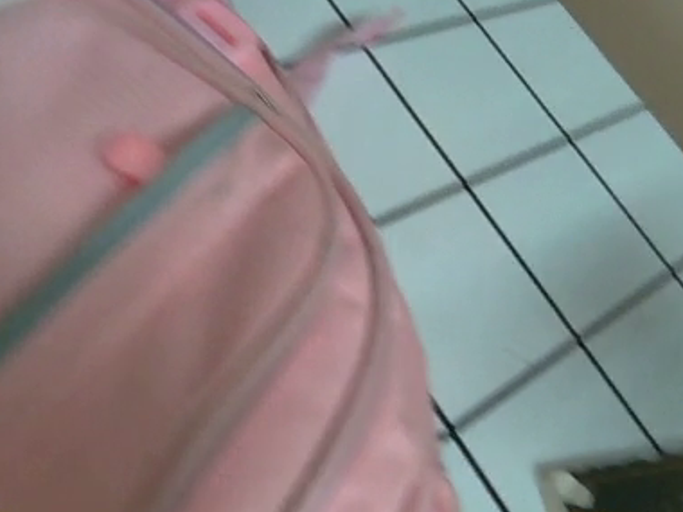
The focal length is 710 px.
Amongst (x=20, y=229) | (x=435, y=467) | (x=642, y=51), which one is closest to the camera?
(x=20, y=229)

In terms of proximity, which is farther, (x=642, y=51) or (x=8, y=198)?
(x=642, y=51)

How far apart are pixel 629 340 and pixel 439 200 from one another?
0.413ft

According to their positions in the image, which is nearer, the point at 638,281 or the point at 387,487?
the point at 387,487

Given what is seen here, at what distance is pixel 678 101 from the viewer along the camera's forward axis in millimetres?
525

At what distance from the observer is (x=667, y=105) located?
1.734ft

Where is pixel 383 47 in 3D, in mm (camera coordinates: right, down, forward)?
(24, -120, 419)

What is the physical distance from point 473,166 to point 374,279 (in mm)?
191

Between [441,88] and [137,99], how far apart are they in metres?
0.241

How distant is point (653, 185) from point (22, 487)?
0.419 metres

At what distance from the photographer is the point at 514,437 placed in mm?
324

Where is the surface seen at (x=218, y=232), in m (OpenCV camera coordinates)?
(-0.036, -0.007, 0.203)

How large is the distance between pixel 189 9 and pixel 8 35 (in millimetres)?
77

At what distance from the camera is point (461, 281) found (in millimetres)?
356

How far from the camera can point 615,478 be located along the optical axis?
1.075ft

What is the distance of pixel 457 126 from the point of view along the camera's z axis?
0.412 m

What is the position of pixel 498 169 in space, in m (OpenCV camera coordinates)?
(0.087, -0.048, 0.409)

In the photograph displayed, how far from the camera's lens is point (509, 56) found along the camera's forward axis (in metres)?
0.468

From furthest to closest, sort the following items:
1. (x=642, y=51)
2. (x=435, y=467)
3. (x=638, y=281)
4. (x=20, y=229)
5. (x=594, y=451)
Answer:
(x=642, y=51), (x=638, y=281), (x=594, y=451), (x=435, y=467), (x=20, y=229)

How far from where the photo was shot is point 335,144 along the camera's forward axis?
1.194ft

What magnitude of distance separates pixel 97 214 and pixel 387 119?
222 millimetres

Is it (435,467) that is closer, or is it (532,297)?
(435,467)

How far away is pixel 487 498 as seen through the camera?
30.2 centimetres
